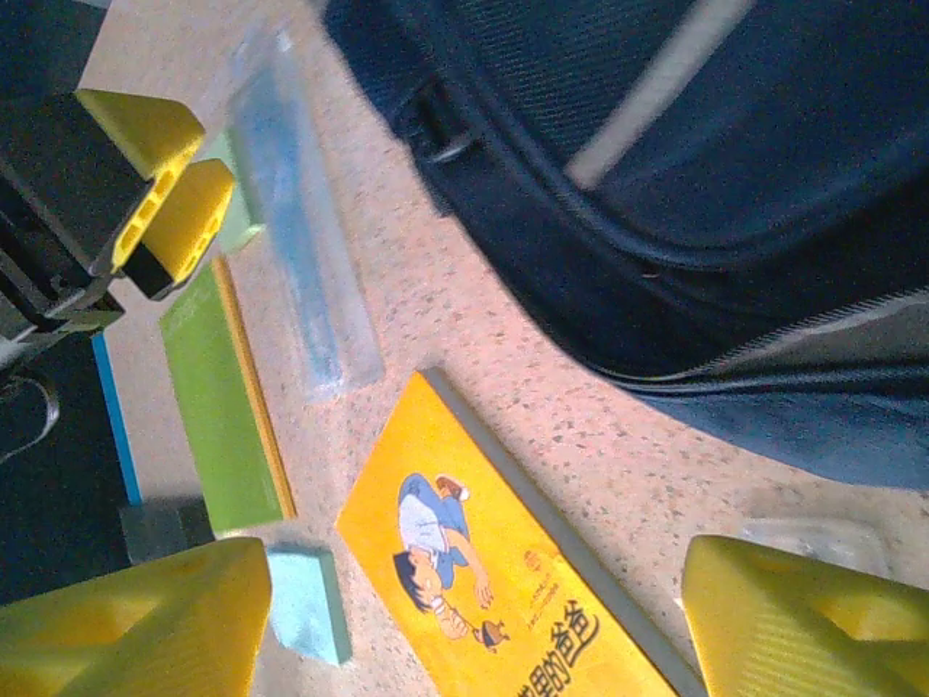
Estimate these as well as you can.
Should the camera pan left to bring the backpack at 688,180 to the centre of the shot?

no

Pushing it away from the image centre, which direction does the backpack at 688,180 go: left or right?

right

